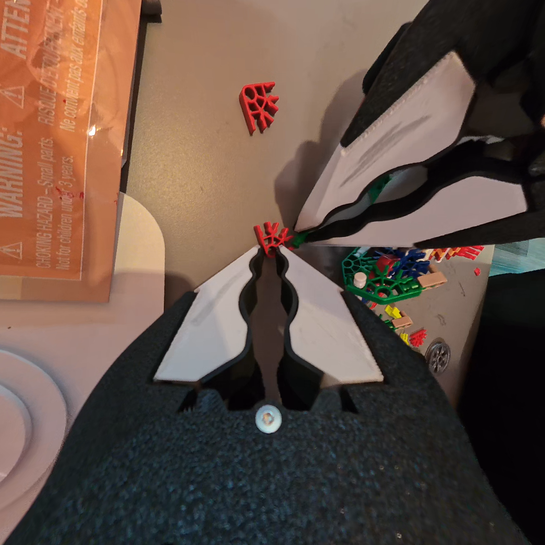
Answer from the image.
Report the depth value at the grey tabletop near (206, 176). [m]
0.134

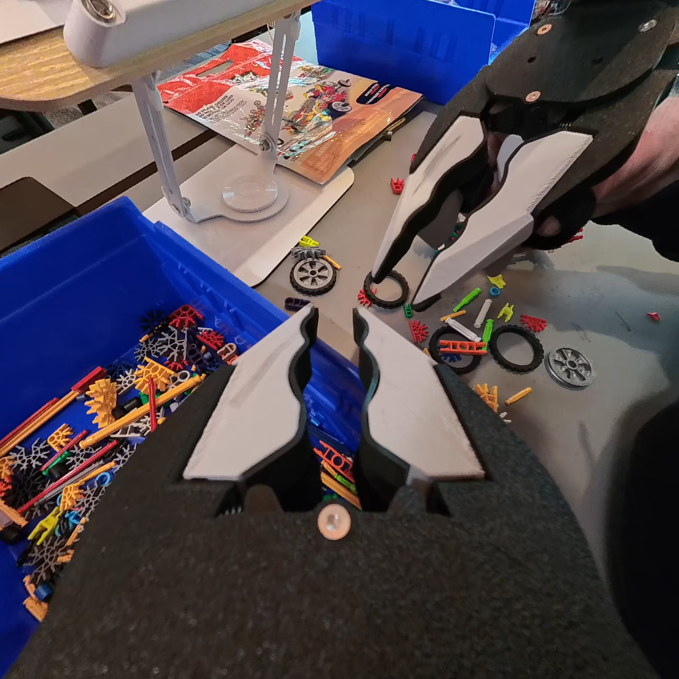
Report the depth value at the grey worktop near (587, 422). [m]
0.227

